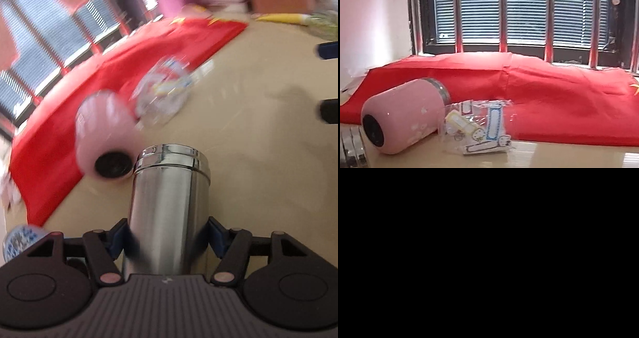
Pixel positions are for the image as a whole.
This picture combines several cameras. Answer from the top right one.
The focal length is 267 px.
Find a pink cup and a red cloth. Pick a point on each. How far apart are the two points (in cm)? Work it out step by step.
Pink cup: pixel (405, 119), depth ≈ 33.6 cm
Red cloth: pixel (548, 98), depth ≈ 48.5 cm
Gap in the image plane ≈ 23.0 cm
Depth gap = 48.5 − 33.6 = 14.9 cm
Straight-line distance = √(gap in the image plane² + depth gap²) = √(23.0² + 14.9²) = 27.4 cm
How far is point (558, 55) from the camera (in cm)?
75.9
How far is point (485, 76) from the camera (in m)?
0.540
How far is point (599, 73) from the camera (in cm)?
64.8
